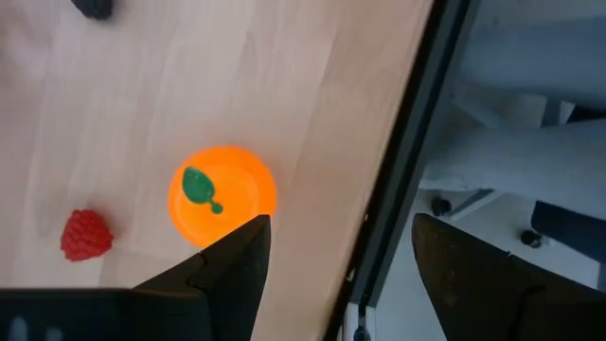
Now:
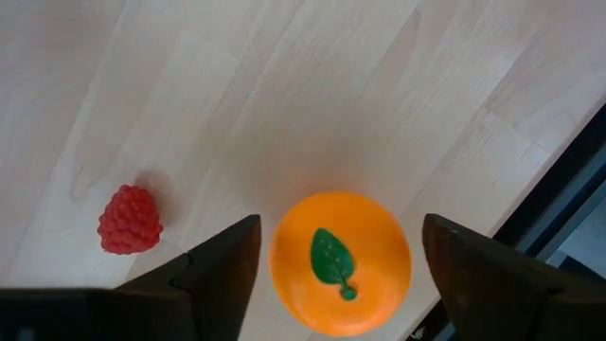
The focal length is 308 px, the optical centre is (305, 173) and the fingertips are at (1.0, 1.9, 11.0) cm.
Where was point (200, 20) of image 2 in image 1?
[101, 79]
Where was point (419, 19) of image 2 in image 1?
[254, 38]
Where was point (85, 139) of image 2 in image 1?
[39, 184]
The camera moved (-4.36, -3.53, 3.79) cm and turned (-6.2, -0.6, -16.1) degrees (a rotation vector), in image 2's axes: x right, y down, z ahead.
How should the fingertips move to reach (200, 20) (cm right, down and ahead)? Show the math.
Same point in image 1: (101, 79)
Lens distortion: small
Corrected for the turn = (101, 79) rotated by (6.2, 0.6, 16.1) degrees = (136, -14)
Disparity in x = 136 - 200 = -64 px
Pixels from centre = 136 - 305 = -169 px
Depth = (focal length * move right - pixels from centre * move ahead) / disparity = (308 * (-4.36) - (-169) * 3.79) / (-64) = (-1342.88 - (-640.51)) / (-64) = -702.37 / (-64) = 11.0 cm
Right of the camera = (x - centre x) * depth / focal length = (200 - 305) * 11.0 / 308 = -3.8 cm
Down from the camera = (y - centre y) * depth / focal length = (20 - 173) * 11.0 / 308 = -5.5 cm
From the fingertips = (right, down, depth) - fingertips = (-3.8, -5.5, 11.0) - (1.0, 1.9, 11.0) = (-4.8, -7.4, 0.0) cm
Between the fingers? no
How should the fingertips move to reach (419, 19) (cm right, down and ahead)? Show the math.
Same point in image 1: (254, 38)
Lens distortion: small
Corrected for the turn = (254, 38) rotated by (6.2, 0.6, 16.1) degrees = (301, -12)
Disparity in x = 301 - 419 = -118 px
Pixels from centre = 301 - 305 = -4 px
Depth = (focal length * move right - pixels from centre * move ahead) / disparity = (308 * (-4.36) - (-4) * 3.79) / (-118) = (-1342.88 - (-15.16)) / (-118) = -1327.72 / (-118) = 11.3 cm
Right of the camera = (x - centre x) * depth / focal length = (419 - 305) * 11.3 / 308 = 4.2 cm
Down from the camera = (y - centre y) * depth / focal length = (19 - 173) * 11.3 / 308 = -5.7 cm
From the fingertips = (right, down, depth) - fingertips = (4.2, -5.7, 11.3) - (1.0, 1.9, 11.0) = (3.2, -7.6, 0.3) cm
Between the fingers? no
